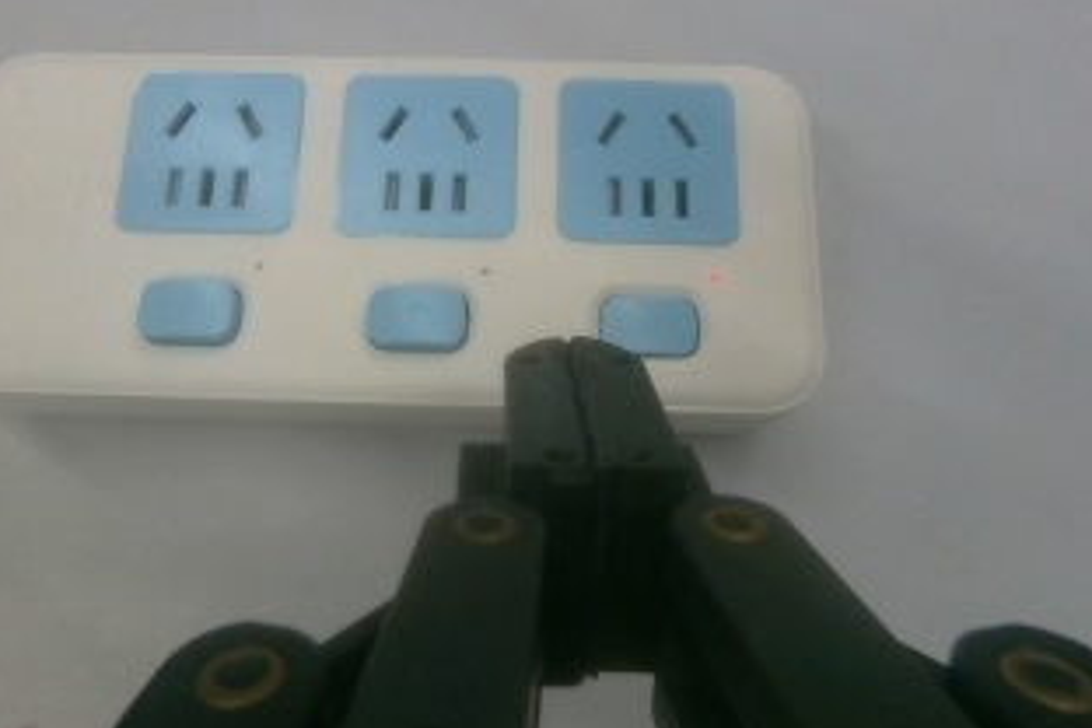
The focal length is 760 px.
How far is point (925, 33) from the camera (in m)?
0.18
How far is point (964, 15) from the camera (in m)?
0.18
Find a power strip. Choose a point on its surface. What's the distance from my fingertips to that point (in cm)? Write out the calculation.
Where the fingertips would meet: at (559, 394), depth ≈ 11.2 cm
Power strip: at (372, 225), depth ≈ 14.1 cm
Forward = object depth − fingertip depth = 14.1 − 11.2 = 2.9 cm
Right of the fingertips ≈ -3.2 cm
Down from the fingertips ≈ -2.9 cm
Straight-line distance = √(forward² + right² + down²) = √(2.9² + (-3.2)² + (-2.9)²) = 5.2 cm
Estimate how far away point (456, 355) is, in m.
0.14
